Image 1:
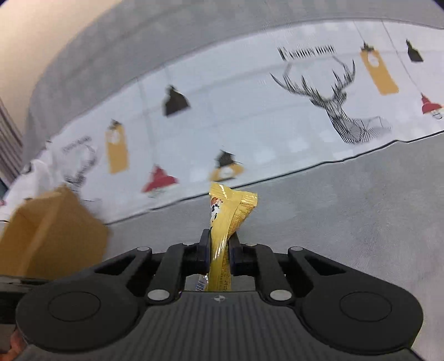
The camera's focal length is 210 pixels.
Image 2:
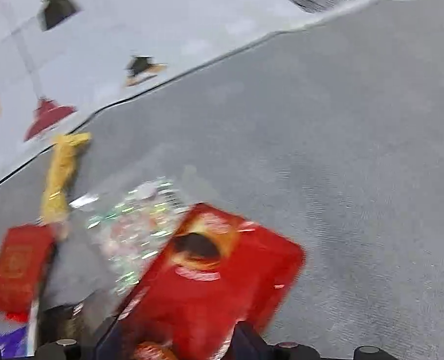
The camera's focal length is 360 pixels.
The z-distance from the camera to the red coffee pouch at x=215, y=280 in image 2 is 0.186m.
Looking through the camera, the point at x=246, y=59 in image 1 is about 0.349m away.
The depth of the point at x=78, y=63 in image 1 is 0.391m.
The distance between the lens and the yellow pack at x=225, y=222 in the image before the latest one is 0.124m.
